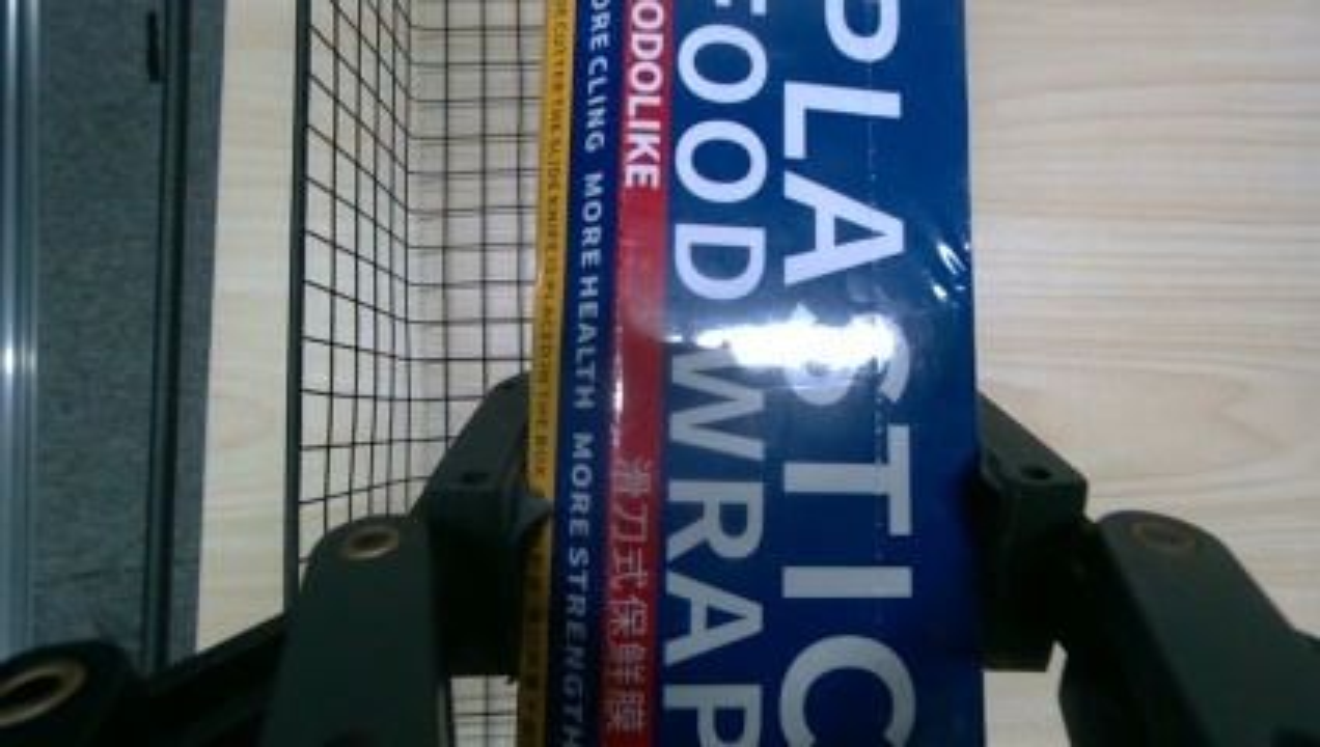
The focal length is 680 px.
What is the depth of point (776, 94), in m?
0.081
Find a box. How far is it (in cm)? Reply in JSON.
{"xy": [754, 459], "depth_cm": 7.5}
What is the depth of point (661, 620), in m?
0.072
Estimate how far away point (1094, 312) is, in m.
0.237
